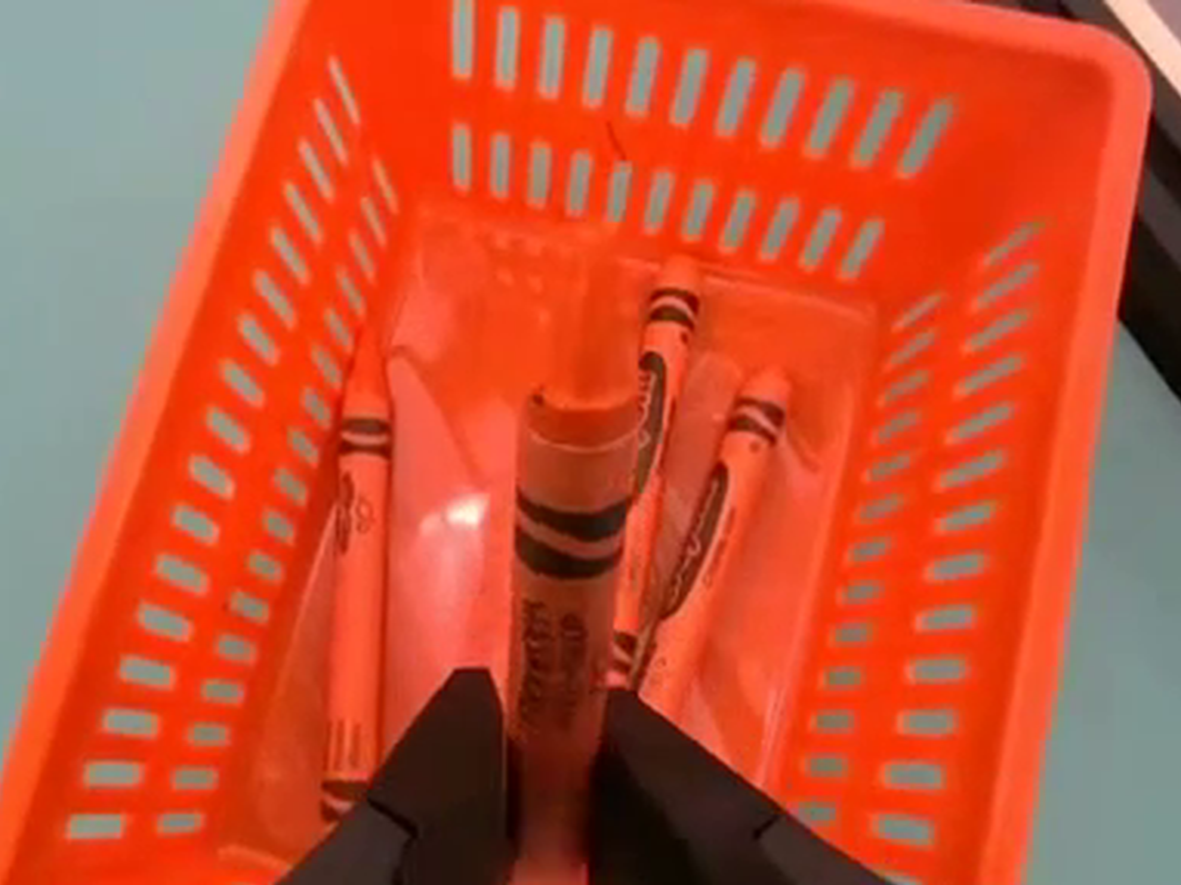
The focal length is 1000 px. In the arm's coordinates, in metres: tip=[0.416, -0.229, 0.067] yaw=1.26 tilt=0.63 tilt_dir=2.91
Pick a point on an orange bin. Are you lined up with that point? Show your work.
Orange bin: pixel (812, 66)
Going straight down, the gripper lands at: (533, 765)
Offset right in the picture ≈ 0.043 m
Offset up in the picture ≈ 0.100 m
Picture right, in the arm's axes = (cos(yaw), sin(yaw)) = (cos(1.26), sin(1.26)) = (0.306, 0.952)
Picture up, in the arm's axes = (-sin(yaw), cos(yaw)) = (-0.952, 0.306)
Move = offset right × picture right + offset up × picture up = 0.043 × (0.306, 0.952) + 0.100 × (-0.952, 0.306) = (-0.082, 0.072) m
Target = tip + move = (0.416, -0.229) + (-0.082, 0.072) = (0.334, -0.157) m
Length of the move = √((-0.082)² + 0.072²) = 0.109 m
Lined up (within 0.02 m)? 0.109 ≥ 0.02, so no
